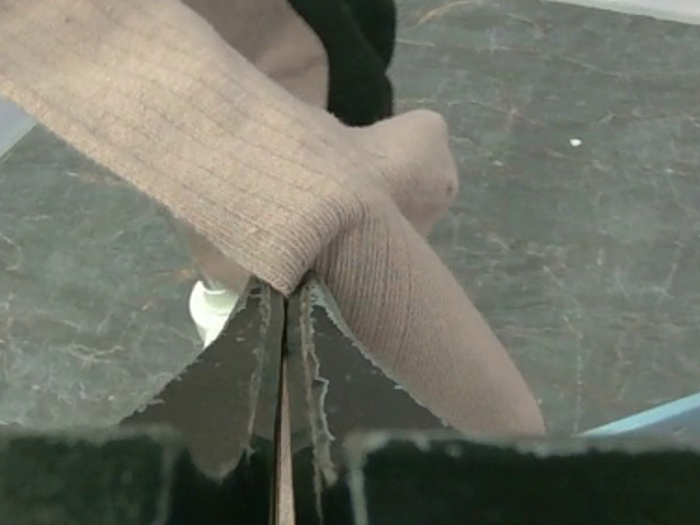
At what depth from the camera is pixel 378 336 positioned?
0.14 metres

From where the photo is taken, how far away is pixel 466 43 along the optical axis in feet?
2.20

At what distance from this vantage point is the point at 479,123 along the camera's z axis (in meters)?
0.61

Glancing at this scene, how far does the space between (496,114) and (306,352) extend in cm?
53.6

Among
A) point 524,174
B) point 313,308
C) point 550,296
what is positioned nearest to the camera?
point 313,308

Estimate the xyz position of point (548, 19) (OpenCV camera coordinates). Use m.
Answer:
(0.164, -0.203, 0.666)

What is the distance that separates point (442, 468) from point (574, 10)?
0.69 metres

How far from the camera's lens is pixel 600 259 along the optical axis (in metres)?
0.51

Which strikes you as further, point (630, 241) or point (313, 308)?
point (630, 241)

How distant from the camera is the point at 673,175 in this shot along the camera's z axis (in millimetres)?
538

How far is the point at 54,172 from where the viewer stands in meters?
0.69

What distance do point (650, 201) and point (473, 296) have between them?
13.2 cm

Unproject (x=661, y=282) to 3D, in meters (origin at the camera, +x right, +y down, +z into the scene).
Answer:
(0.184, 0.010, 0.493)

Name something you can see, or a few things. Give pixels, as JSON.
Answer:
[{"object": "sock", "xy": [162, 99]}]

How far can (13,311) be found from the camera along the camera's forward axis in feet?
1.96

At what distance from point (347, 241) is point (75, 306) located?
0.49 metres

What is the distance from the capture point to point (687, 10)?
63.2 centimetres

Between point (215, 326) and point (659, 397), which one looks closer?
point (659, 397)
